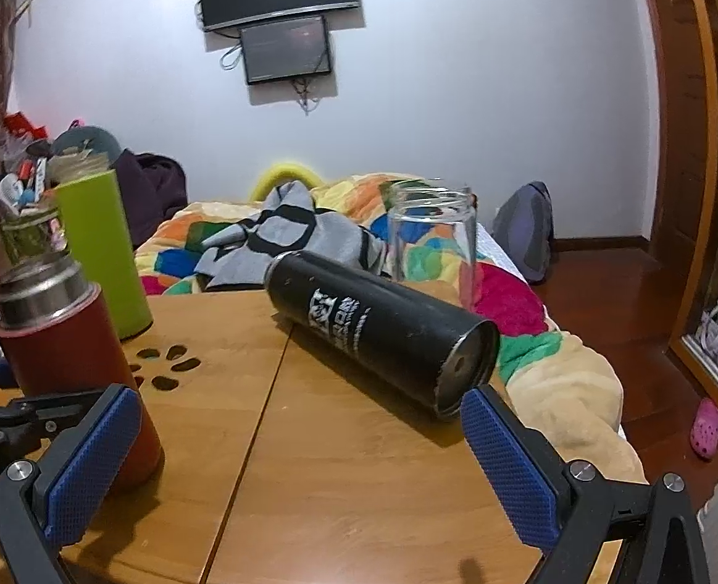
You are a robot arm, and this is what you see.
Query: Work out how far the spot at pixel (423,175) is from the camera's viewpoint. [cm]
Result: about 182.2 cm
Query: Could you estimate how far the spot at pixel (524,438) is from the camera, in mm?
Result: about 85 mm
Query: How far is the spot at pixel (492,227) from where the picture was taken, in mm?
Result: about 1934 mm
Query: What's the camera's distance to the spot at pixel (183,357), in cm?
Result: about 29.6 cm
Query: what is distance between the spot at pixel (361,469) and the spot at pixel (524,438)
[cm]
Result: about 12.9 cm
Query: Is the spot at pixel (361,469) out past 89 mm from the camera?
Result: yes
